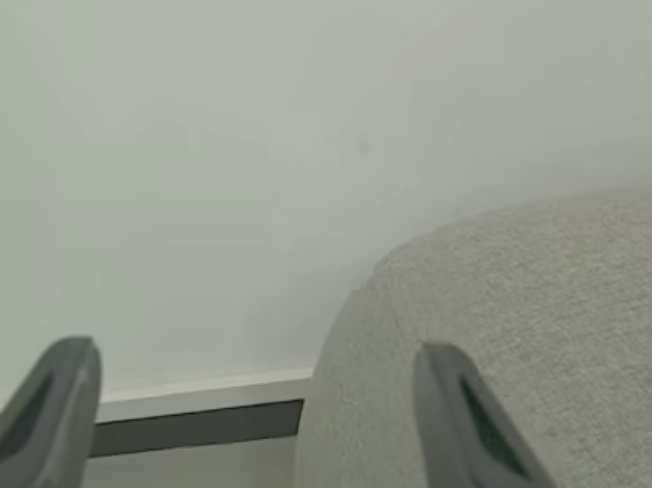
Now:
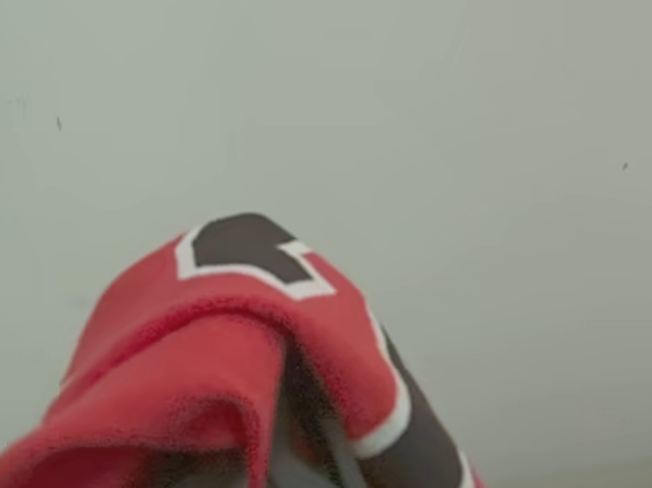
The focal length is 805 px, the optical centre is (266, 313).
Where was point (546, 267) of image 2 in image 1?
out of view
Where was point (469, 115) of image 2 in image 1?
out of view
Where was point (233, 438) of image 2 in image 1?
moved
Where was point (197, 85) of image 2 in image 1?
out of view
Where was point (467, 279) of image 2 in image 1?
out of view
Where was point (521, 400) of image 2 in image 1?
out of view
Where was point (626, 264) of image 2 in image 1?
out of view
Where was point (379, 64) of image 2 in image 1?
out of view
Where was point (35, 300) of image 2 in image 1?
out of view
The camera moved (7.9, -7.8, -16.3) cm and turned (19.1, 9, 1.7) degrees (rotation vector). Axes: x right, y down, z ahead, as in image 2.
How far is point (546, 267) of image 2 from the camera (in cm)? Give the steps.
Match in image 1: out of view, so can't triangulate
Depth ≈ 78.9 cm
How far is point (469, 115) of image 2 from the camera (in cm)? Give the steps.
Match in image 1: out of view, so can't triangulate
Depth ≈ 73.1 cm
